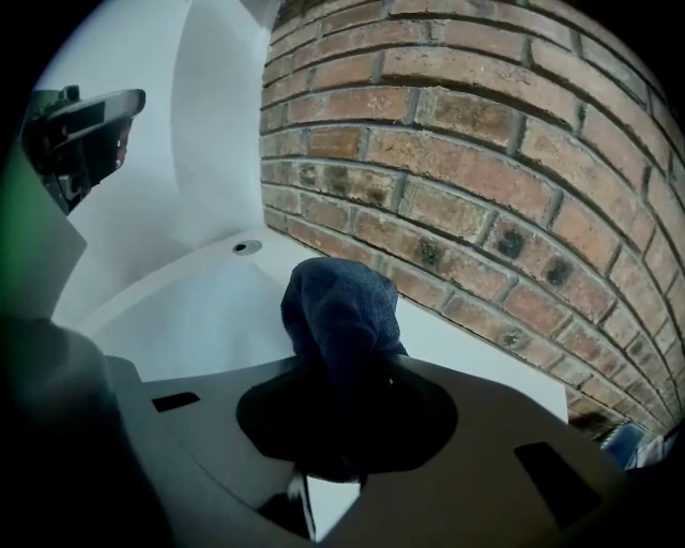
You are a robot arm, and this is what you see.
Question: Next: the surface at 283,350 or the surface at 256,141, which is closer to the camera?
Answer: the surface at 283,350

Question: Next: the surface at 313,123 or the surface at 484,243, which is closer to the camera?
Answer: the surface at 484,243

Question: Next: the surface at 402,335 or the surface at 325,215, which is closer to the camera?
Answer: the surface at 402,335

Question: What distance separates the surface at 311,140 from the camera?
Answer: 22.8 centimeters

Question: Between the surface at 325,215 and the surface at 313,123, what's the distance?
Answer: 16.3 centimeters

